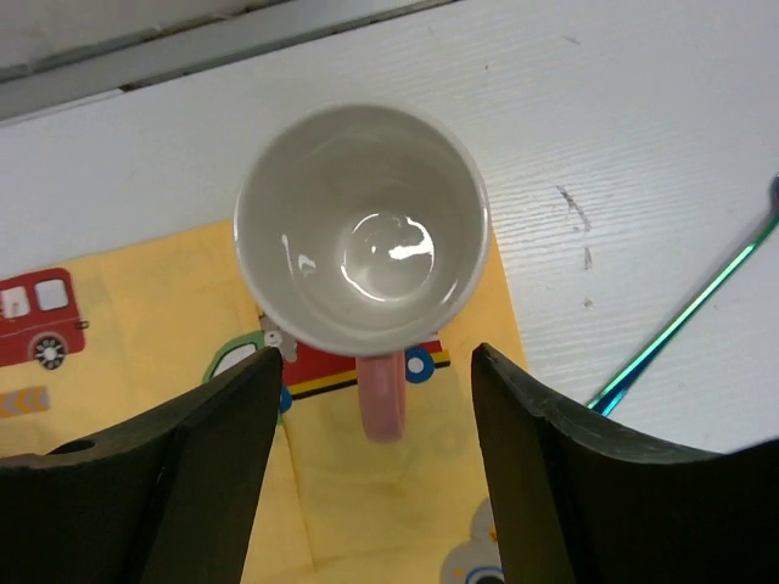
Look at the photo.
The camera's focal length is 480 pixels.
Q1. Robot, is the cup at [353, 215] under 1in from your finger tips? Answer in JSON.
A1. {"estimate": false}

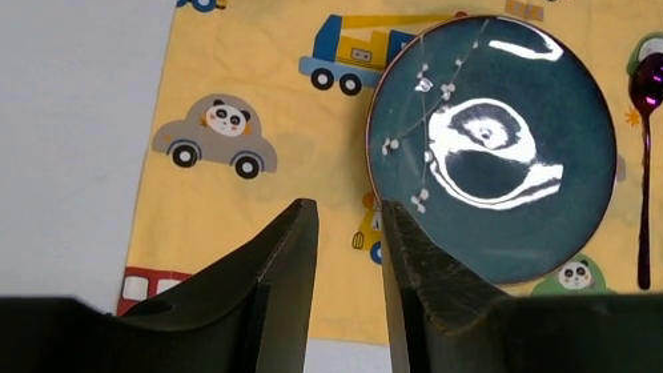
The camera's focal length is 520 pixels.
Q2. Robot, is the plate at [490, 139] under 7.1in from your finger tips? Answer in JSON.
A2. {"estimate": false}

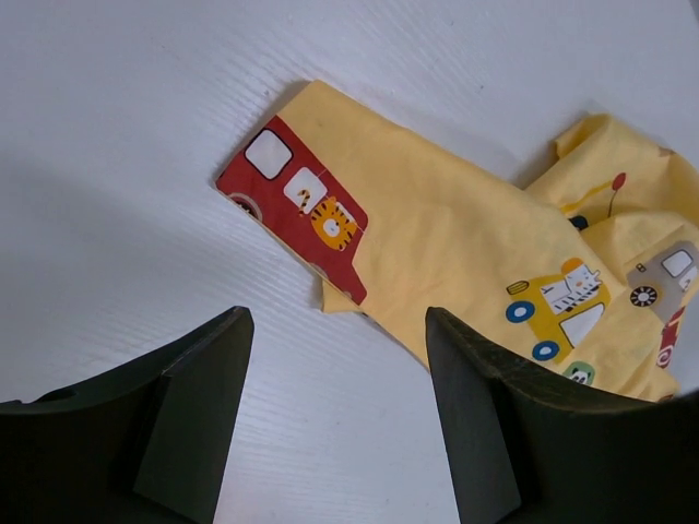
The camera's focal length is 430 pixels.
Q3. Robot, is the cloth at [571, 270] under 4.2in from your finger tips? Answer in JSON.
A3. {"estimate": false}

